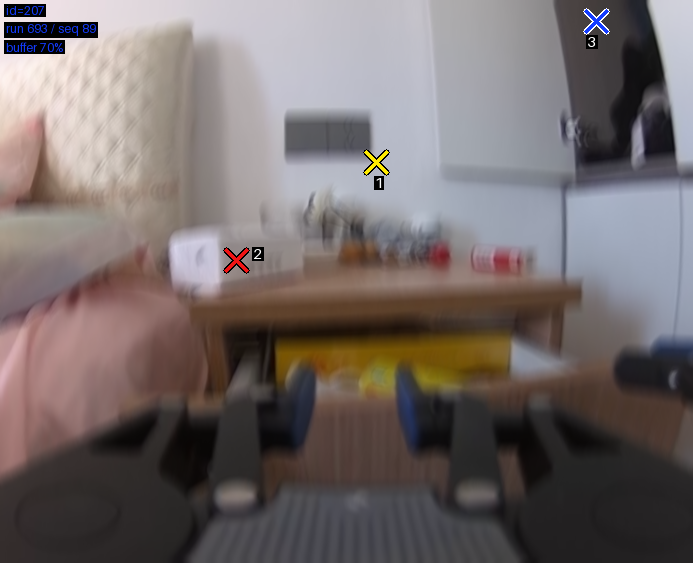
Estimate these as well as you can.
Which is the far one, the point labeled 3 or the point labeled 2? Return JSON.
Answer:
{"answer": "point labeled 3"}
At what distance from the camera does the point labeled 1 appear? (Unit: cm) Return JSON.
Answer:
{"answer_cm": 81}
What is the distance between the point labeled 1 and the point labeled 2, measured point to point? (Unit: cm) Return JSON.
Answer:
{"answer_cm": 49}
